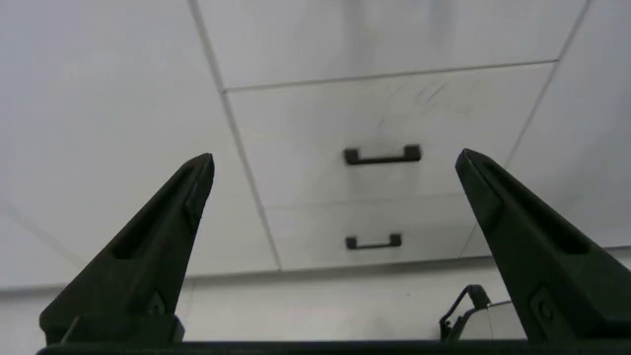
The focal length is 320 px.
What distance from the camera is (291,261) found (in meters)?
0.651

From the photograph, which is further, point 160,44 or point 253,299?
point 253,299

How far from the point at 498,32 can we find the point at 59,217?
0.672 m

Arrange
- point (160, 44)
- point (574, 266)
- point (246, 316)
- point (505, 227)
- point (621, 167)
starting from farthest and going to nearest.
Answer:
point (246, 316) → point (621, 167) → point (160, 44) → point (505, 227) → point (574, 266)

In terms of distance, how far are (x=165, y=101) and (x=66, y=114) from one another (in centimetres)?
12.4

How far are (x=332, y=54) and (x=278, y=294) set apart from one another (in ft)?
1.896

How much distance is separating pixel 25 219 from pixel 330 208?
1.657 ft

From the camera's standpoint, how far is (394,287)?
2.431 ft

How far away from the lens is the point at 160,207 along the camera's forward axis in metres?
0.098

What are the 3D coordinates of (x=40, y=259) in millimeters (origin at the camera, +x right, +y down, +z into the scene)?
(-530, 148, 627)

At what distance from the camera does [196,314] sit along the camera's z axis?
29.07 inches

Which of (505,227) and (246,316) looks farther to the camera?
(246,316)

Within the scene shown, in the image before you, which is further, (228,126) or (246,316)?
(246,316)

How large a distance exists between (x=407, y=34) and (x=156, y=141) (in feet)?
1.067

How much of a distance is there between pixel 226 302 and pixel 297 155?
1.558 feet

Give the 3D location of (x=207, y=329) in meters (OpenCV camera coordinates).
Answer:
(-0.234, 0.326, 0.717)

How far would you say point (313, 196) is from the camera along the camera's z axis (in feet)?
1.655

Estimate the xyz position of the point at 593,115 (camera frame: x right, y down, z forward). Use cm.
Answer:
(35.7, -8.7, 40.6)

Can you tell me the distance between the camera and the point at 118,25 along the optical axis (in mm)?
306

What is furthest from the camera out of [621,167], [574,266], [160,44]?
[621,167]

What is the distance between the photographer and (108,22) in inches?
11.97

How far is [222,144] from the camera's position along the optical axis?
0.420 meters

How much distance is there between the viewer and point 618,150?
17.80 inches
